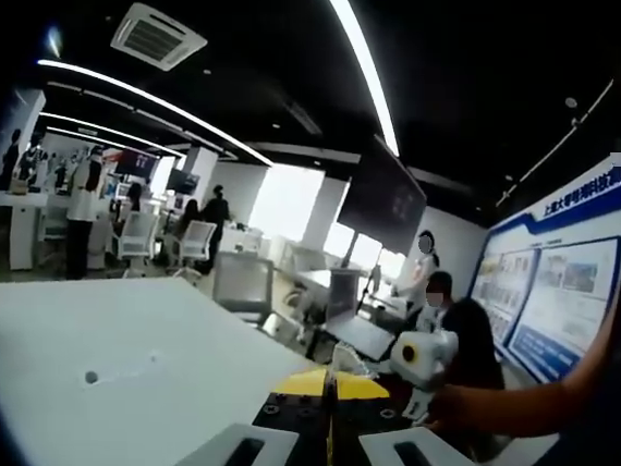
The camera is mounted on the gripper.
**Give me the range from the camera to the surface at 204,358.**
about 57.0 centimetres

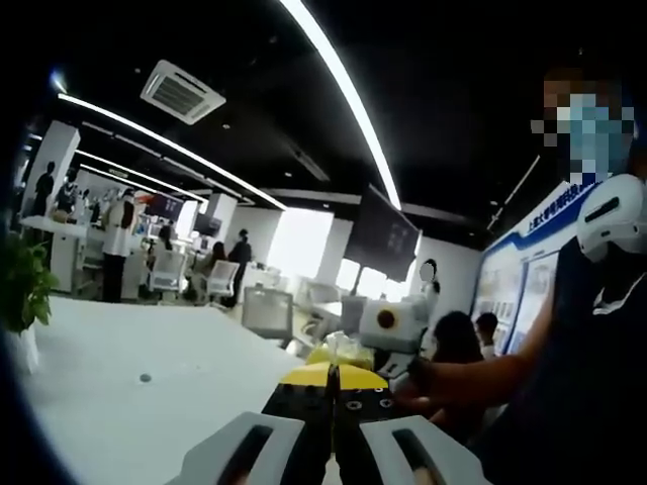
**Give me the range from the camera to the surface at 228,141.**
about 300.9 centimetres

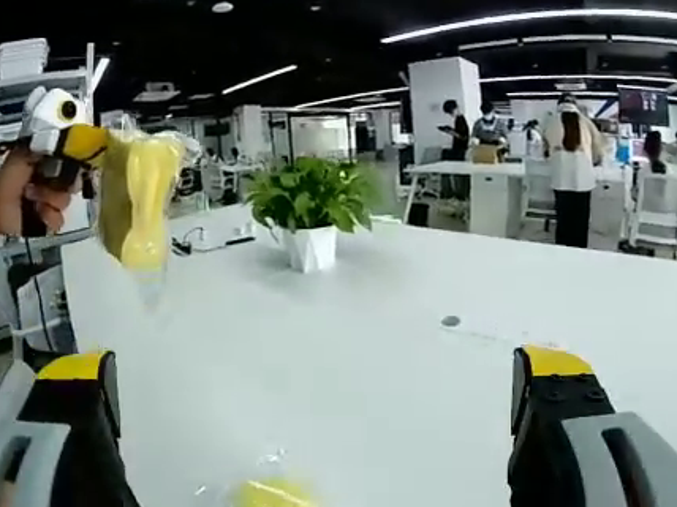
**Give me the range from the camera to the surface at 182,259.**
about 107.0 centimetres

